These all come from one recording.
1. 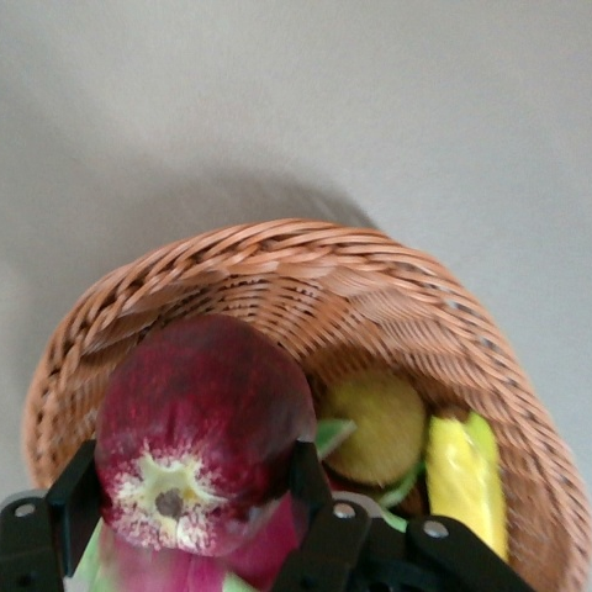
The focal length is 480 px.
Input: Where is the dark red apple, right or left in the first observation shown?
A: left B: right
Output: A
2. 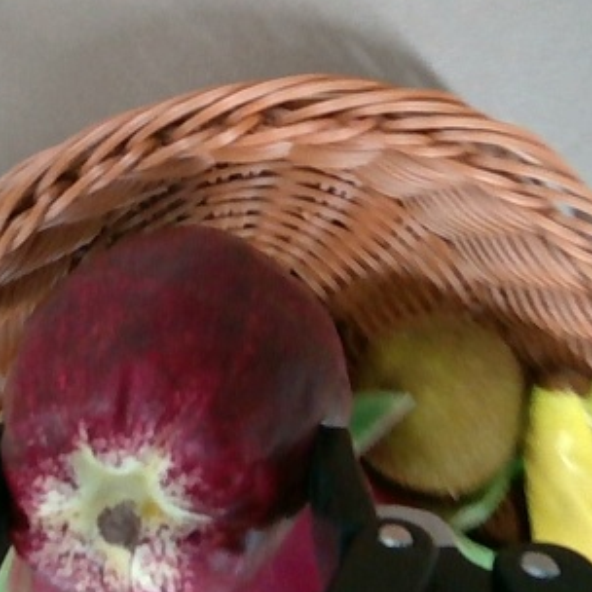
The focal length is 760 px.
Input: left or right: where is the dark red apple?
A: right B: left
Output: B
